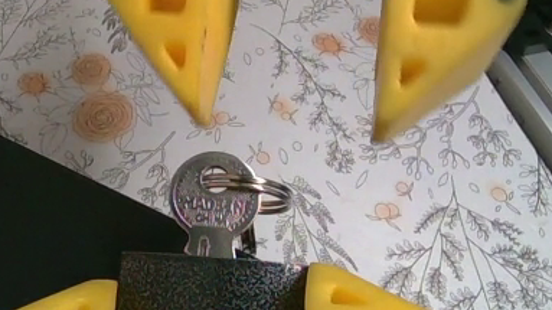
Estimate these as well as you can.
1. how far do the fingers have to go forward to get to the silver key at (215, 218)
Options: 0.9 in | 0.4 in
0.4 in
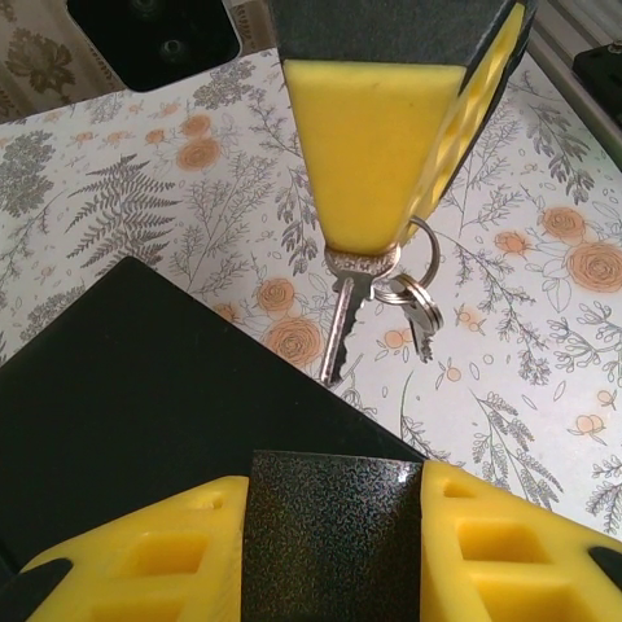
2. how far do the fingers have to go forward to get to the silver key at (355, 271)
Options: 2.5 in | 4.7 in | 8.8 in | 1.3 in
1.3 in
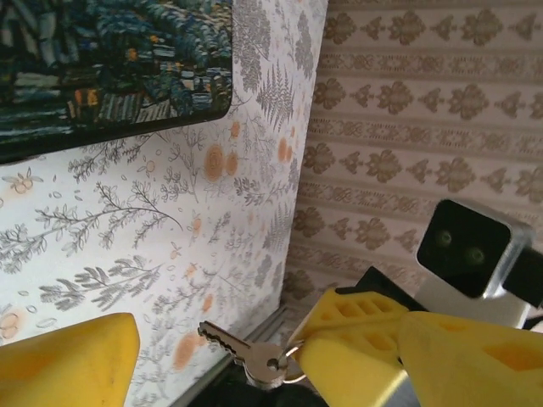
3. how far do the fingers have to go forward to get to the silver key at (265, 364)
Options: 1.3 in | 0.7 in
0.7 in
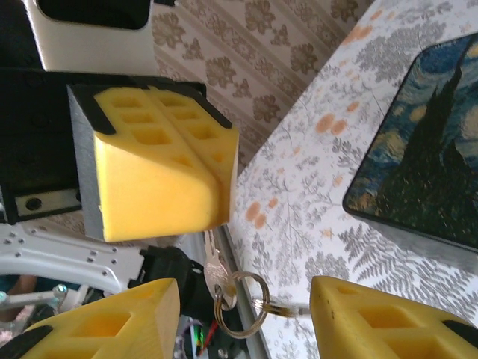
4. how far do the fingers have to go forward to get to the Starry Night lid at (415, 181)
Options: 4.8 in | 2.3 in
4.8 in
